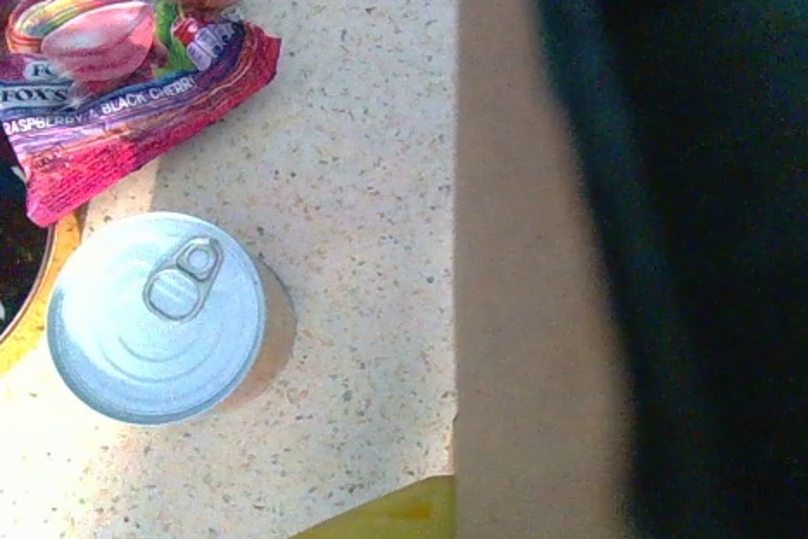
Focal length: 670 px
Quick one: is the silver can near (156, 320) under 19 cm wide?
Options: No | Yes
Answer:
Yes
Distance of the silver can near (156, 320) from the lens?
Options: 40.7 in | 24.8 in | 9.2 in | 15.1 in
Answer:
9.2 in
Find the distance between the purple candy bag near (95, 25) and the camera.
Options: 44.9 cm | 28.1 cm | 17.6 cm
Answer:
28.1 cm
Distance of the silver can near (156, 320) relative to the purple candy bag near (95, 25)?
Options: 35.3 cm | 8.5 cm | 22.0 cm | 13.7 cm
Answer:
13.7 cm
